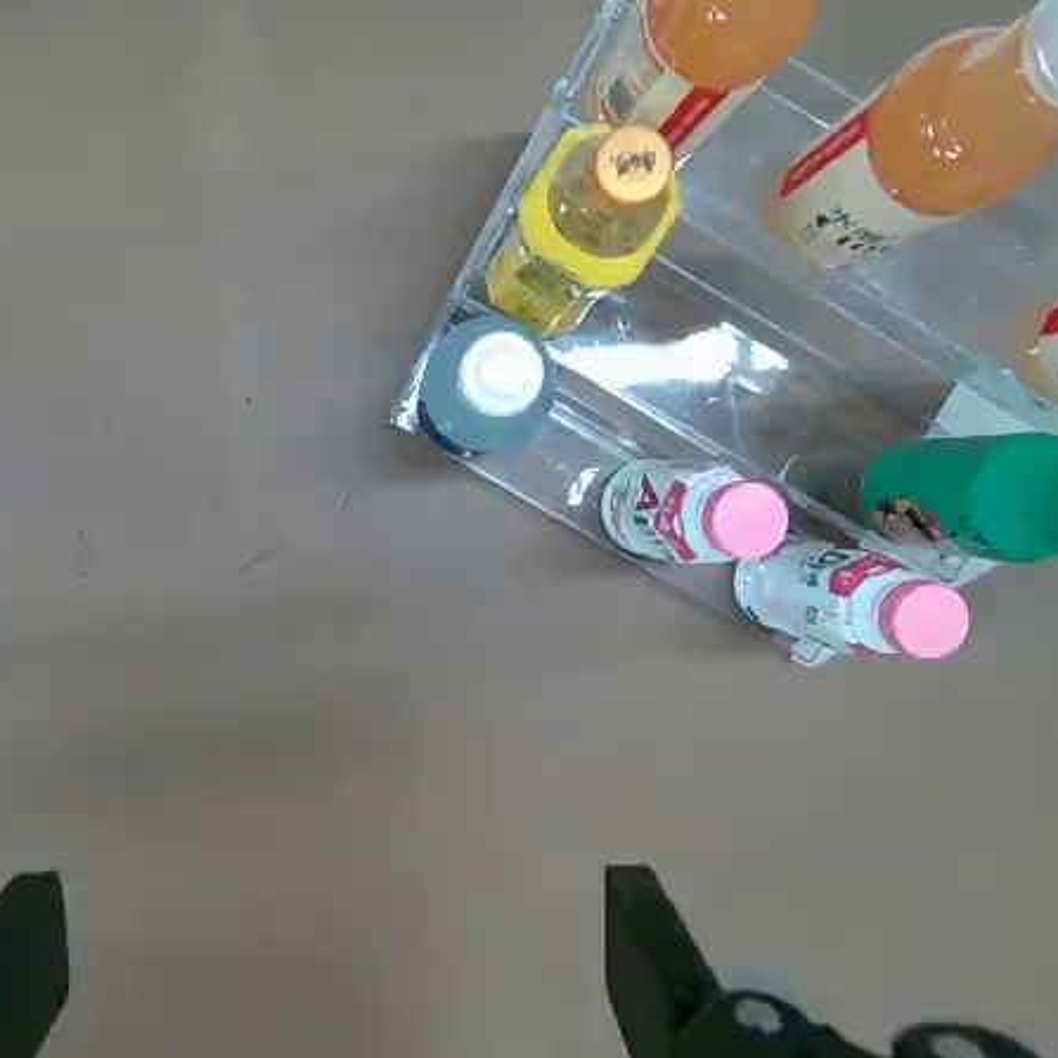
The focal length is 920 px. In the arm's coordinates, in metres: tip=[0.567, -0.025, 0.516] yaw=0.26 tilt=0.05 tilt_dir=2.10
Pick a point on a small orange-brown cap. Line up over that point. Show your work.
Small orange-brown cap: at (635, 159)
Where the gripper would land: (393, 579)
Gap right in the image: about 0.097 m
Gap up in the image: about 0.185 m
Image right, in the arm's axes = (cos(yaw), sin(yaw)) = (cos(0.26), sin(0.26)) = (0.966, 0.257)
Image up, in the arm's axes = (-sin(yaw), cos(yaw)) = (-0.257, 0.966)
Move = gap right * image right + gap up * image up = 0.097 * (0.966, 0.257) + 0.185 * (-0.257, 0.966) = (0.046, 0.204) m
Goal = tip + move = (0.567, -0.025) + (0.046, 0.204) = (0.613, 0.179) m
Distance to move = sqrt(0.046^2 + 0.204^2) = 0.209 m
Already lined up (within 0.02 m)? 0.209 >= 0.02, so no
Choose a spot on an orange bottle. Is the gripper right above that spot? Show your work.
Orange bottle: at (983, 110)
Where the gripper would land: (393, 579)
Gap right in the image: about 0.204 m
Gap up in the image: about 0.189 m
Image right, in the arm's axes = (cos(yaw), sin(yaw)) = (cos(0.26), sin(0.26)) = (0.966, 0.257)
Image up, in the arm's axes = (-sin(yaw), cos(yaw)) = (-0.257, 0.966)
Move = gap right * image right + gap up * image up = 0.204 * (0.966, 0.257) + 0.189 * (-0.257, 0.966) = (0.148, 0.235) m
Goal = tip + move = (0.567, -0.025) + (0.148, 0.235) = (0.715, 0.210) m
Distance to move = sqrt(0.148^2 + 0.235^2) = 0.278 m
Lined up (within 0.02 m)? 0.278 >= 0.02, so no
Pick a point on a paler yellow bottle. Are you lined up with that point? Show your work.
Paler yellow bottle: at (597, 211)
Where the gripper would land: (393, 579)
Gap right in the image: about 0.086 m
Gap up in the image: about 0.172 m
Image right, in the arm's axes = (cos(yaw), sin(yaw)) = (cos(0.26), sin(0.26)) = (0.966, 0.257)
Image up, in the arm's axes = (-sin(yaw), cos(yaw)) = (-0.257, 0.966)
Move = gap right * image right + gap up * image up = 0.086 * (0.966, 0.257) + 0.172 * (-0.257, 0.966) = (0.039, 0.188) m
Goal = tip + move = (0.567, -0.025) + (0.039, 0.188) = (0.606, 0.163) m
Distance to move = sqrt(0.039^2 + 0.188^2) = 0.192 m
Lined up (within 0.02 m)? 0.192 >= 0.02, so no
